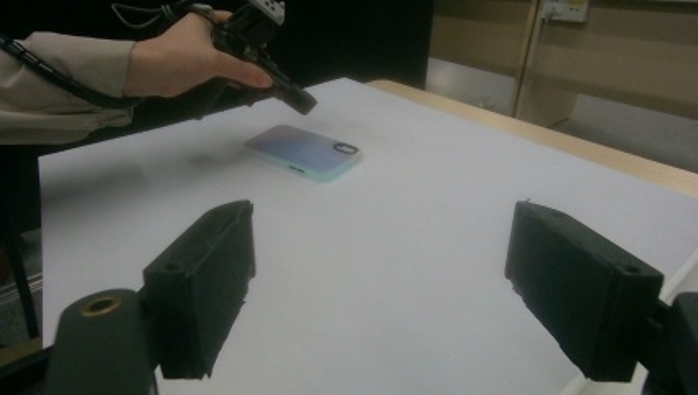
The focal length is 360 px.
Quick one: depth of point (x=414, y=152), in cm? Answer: That's 43.3 centimeters.
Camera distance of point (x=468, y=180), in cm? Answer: I'd estimate 37.7 centimeters.
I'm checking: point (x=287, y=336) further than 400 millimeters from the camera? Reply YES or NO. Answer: NO.
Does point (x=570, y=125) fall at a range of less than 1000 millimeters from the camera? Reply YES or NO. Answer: NO.
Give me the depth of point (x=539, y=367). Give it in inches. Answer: The depth is 8.1 inches.
